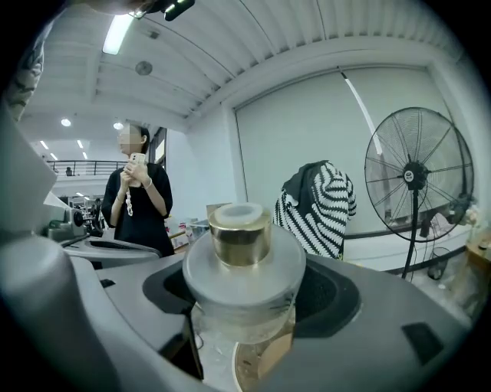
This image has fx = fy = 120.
The distance from the camera to the point at (213, 145) comes out to 1.7 metres.
The distance from the camera to the point at (258, 158) comes out to 1.5 metres.
The distance from the camera to the point at (251, 169) comes out to 1.6 metres.
The distance from the camera to the point at (207, 100) comes out to 1.6 metres.
The distance from the camera to the point at (220, 167) comes out to 1.6 metres.
